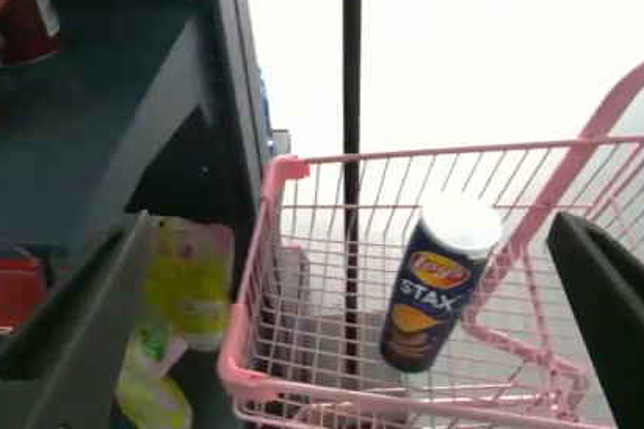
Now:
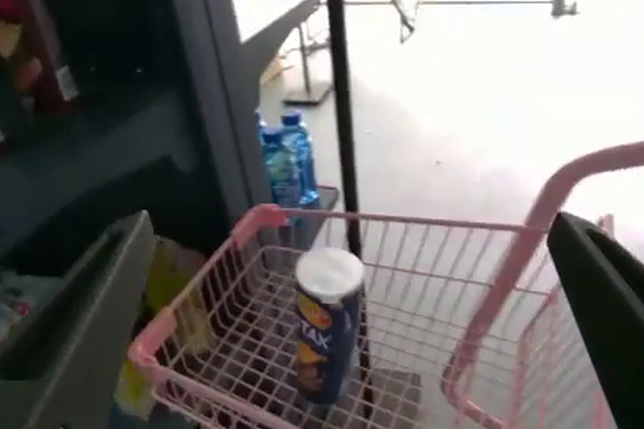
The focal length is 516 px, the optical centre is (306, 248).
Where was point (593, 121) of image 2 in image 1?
[459, 34]
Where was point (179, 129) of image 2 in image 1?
[202, 66]
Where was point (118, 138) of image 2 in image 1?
[163, 84]
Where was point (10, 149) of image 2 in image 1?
[5, 118]
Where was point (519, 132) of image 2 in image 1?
[396, 51]
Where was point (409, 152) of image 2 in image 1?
[295, 83]
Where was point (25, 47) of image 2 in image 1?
out of view
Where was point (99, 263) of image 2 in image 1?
on the gripper
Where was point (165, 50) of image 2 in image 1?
out of view
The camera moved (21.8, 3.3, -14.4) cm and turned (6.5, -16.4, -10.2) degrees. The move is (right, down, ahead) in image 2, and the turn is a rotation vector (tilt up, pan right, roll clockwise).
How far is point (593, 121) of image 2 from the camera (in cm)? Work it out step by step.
Same point in image 1: (459, 34)
Lens distortion: small
Corrected for the turn = (459, 34) rotated by (-6.5, 16.4, 10.2) degrees = (666, 121)
Shift in x = 666 - 593 = 73 px
Pixels from centre = 666 - 306 = 360 px
Depth = (focal length * move right - pixels from centre * move ahead) / shift = (516 * 21.8 - 360 * (-14.4)) / 73 = (11248.8 - (-5184)) / 73 = 16432.8 / 73 = 225.1 cm
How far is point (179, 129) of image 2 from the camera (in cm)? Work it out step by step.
Same point in image 1: (202, 66)
Lens distortion: small
Corrected for the turn = (202, 66) rotated by (-6.5, 16.4, 10.2) degrees = (379, 129)
Shift in x = 379 - 179 = 200 px
Pixels from centre = 379 - 306 = 73 px
Depth = (focal length * move right - pixels from centre * move ahead) / shift = (516 * 21.8 - 73 * (-14.4)) / 200 = (11248.8 - (-1051.2)) / 200 = 12300 / 200 = 61.5 cm
